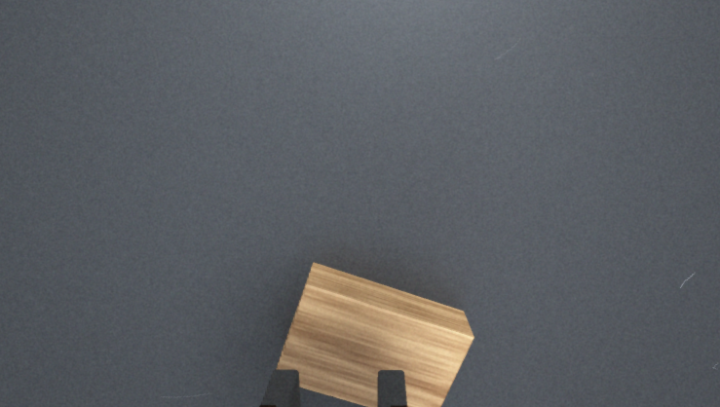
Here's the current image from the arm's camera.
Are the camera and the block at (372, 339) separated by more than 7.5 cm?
Yes.
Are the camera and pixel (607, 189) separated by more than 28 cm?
No.
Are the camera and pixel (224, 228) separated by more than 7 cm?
Yes.
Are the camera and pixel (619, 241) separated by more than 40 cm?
No.
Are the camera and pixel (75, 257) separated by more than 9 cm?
Yes.
